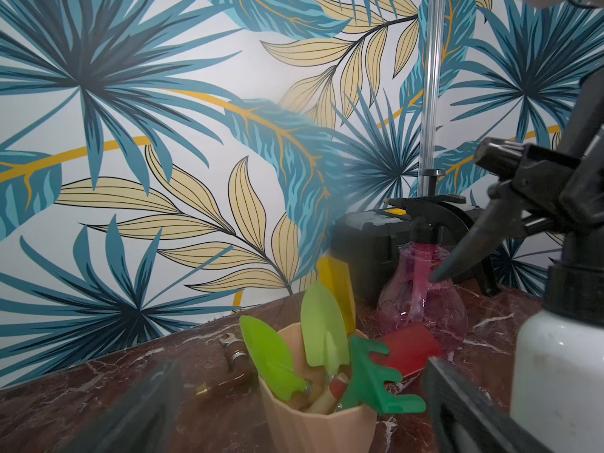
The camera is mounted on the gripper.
From the pink spray bottle seen at (421,306) to point (63,57) it is 0.712 meters.
Comparing the pink spray bottle seen at (421,306) and point (185,91), the more distant object is point (185,91).
Of the pair point (228,38) and point (63,57), the one farther out is point (228,38).
